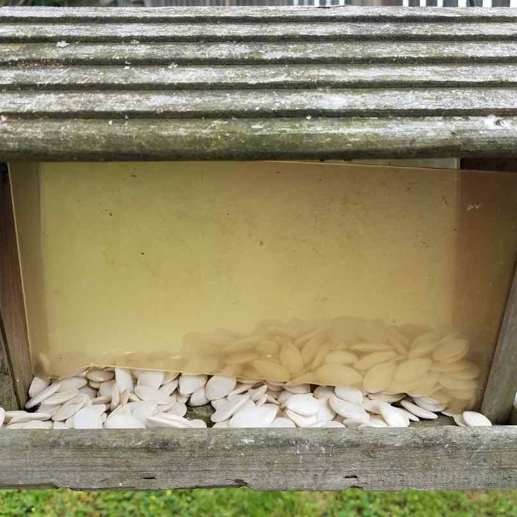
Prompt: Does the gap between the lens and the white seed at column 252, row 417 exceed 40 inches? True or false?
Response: false

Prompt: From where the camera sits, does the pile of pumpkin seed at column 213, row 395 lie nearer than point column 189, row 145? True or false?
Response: false

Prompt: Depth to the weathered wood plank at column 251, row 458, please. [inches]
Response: 16.8

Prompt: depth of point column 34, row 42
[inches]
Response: 16.8

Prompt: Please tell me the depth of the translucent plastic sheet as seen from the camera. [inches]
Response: 17.9

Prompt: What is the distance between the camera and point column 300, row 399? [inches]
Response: 18.4

